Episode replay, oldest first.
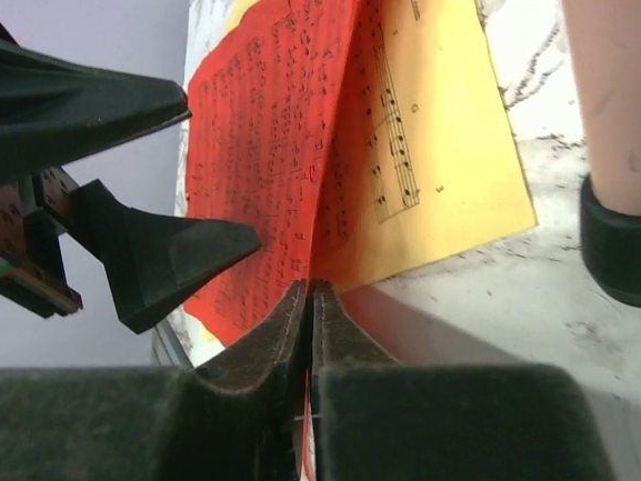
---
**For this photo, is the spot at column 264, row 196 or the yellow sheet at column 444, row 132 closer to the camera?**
yellow sheet at column 444, row 132

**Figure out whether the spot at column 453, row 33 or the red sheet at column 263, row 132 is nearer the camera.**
spot at column 453, row 33

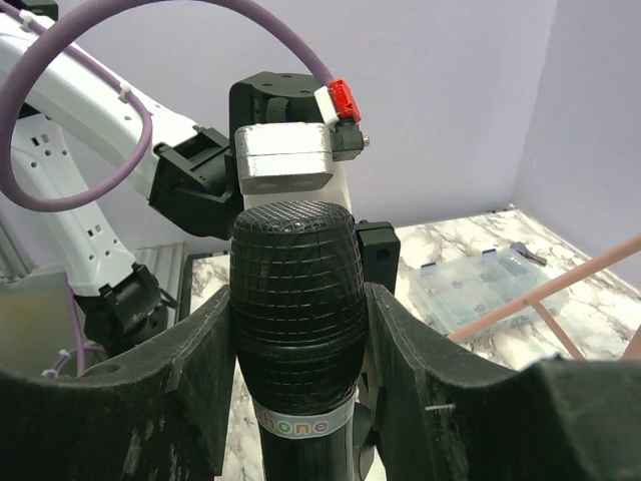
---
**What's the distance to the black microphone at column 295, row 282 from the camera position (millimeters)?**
104

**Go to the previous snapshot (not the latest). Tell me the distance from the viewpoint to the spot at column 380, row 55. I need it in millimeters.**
157

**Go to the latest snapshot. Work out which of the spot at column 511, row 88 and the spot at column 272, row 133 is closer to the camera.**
spot at column 272, row 133

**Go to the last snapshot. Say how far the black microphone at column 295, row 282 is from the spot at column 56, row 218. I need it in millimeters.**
414

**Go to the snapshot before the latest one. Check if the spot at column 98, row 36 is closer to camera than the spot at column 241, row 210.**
no

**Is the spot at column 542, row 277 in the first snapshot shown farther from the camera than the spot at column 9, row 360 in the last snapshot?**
no

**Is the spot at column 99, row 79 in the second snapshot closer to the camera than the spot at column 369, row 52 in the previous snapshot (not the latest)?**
no

